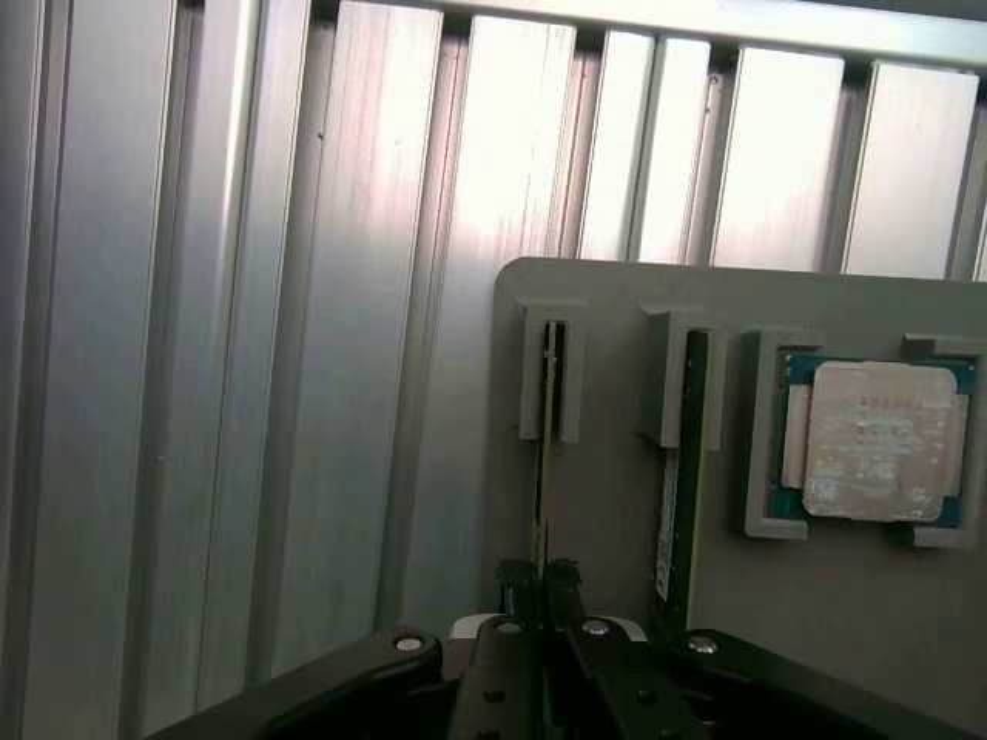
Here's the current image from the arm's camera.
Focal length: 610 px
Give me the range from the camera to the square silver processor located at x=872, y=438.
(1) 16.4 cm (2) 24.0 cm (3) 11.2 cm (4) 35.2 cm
(1)
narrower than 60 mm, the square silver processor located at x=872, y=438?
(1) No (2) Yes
(2)
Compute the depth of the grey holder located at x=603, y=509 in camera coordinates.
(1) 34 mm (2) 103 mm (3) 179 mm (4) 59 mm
(3)
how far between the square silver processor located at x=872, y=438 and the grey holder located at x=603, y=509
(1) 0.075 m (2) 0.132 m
(1)
